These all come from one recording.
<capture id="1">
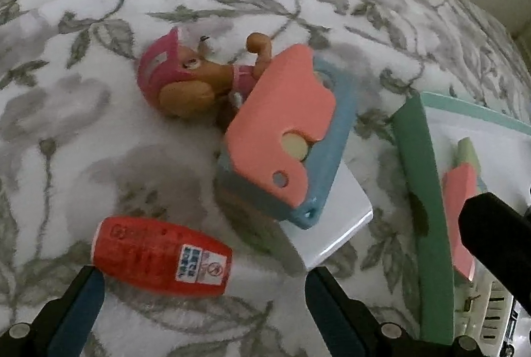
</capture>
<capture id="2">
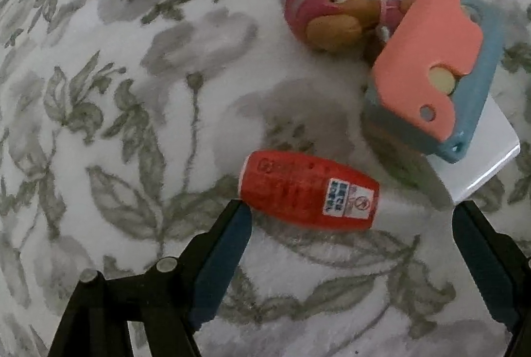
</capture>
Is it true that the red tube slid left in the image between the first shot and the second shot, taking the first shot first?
No.
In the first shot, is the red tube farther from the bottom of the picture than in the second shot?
No.
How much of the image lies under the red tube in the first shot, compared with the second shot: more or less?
Less.
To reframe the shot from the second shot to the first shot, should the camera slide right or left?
Right.
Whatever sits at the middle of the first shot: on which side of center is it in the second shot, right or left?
Right.
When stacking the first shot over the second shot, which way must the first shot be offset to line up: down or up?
Up.
